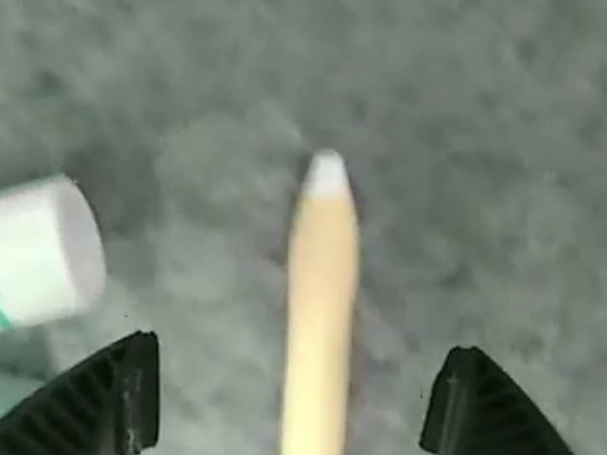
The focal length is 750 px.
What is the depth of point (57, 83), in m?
0.121
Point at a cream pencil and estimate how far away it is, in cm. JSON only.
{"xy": [321, 321], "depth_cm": 13.3}
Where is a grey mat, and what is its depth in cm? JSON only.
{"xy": [544, 36], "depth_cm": 11.5}
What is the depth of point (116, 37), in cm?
11.8
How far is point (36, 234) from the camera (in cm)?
11.9
